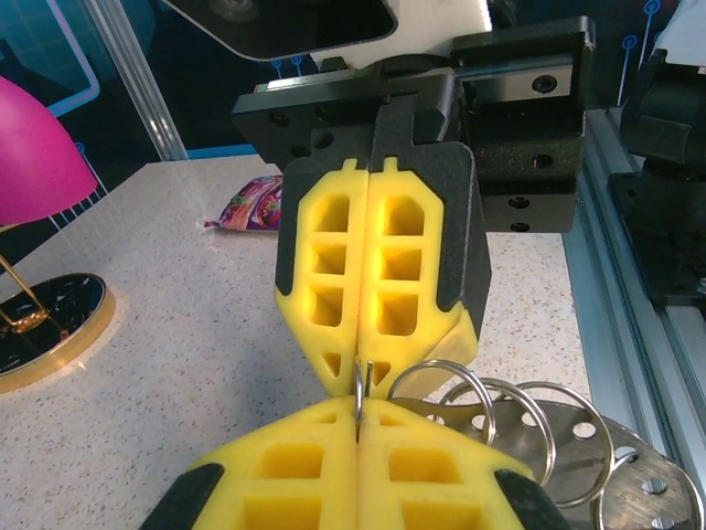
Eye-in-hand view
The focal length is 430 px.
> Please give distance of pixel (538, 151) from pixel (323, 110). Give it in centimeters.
6.3 cm
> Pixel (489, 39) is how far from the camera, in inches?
4.3 in
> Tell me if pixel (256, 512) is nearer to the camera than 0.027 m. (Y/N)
N
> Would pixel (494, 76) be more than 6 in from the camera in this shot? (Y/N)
N
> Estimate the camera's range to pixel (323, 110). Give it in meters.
0.124 m
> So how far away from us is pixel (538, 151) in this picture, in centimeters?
12.3 cm
